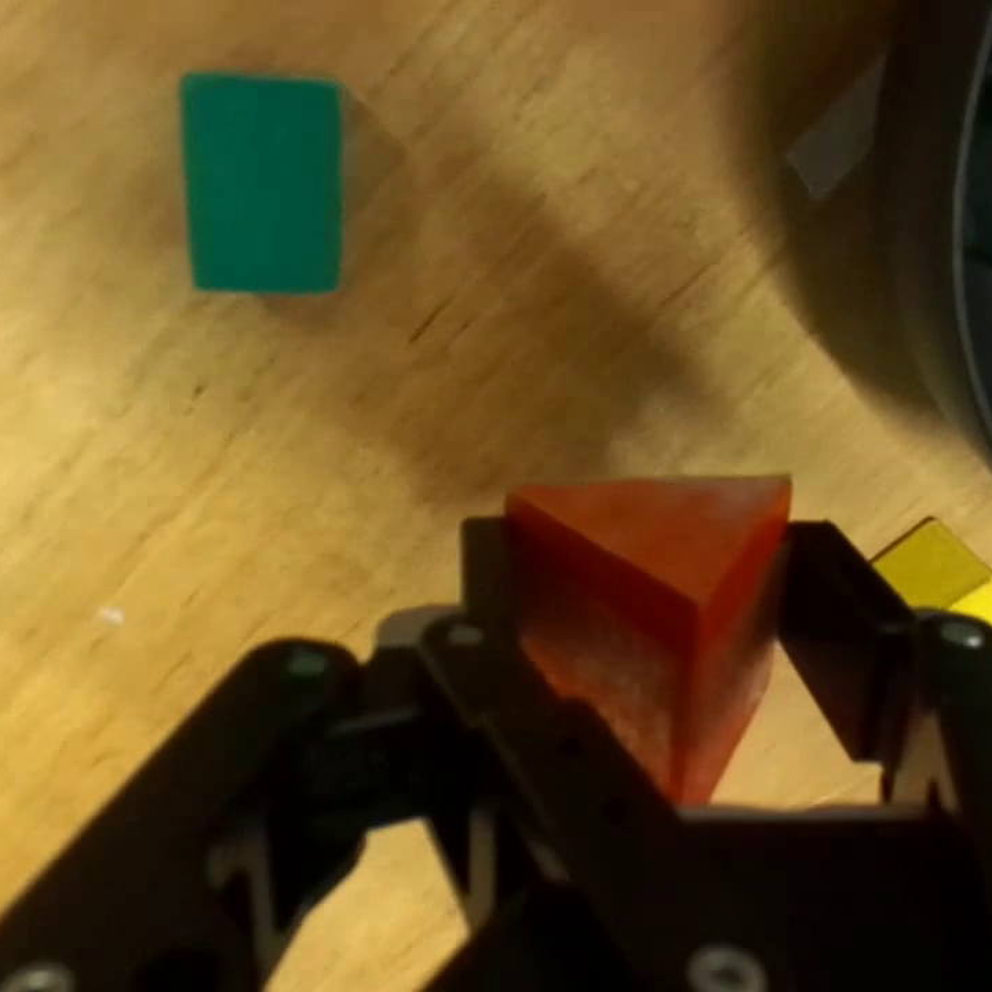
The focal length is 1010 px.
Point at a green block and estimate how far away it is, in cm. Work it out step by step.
Pixel: (261, 121)
Opposite edges: (260, 78), (263, 293)
Size in pixels = sqrt((263 - 260)**2 + (293 - 78)**2) = 215 px
Physical size ~ 3.2 cm
Depth = focal length * physical size / size in pixels = 1010 * 3.2 / 215 = 15.0 cm
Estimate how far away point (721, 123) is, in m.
0.20
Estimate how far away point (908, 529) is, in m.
0.24
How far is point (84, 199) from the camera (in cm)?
18.6
